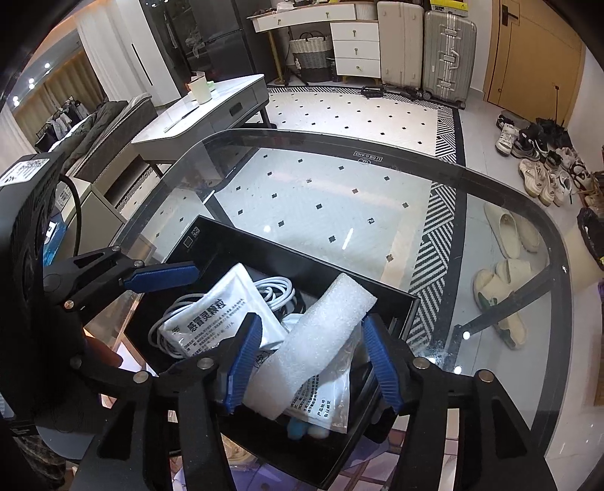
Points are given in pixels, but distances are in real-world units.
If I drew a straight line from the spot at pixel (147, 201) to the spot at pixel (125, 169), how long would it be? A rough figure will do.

60 inches.

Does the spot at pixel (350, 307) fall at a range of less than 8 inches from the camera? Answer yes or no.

Yes.

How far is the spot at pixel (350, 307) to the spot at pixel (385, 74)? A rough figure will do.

71 inches.

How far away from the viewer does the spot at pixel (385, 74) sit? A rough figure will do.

47 inches.

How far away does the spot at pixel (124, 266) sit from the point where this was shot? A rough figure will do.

5 inches.

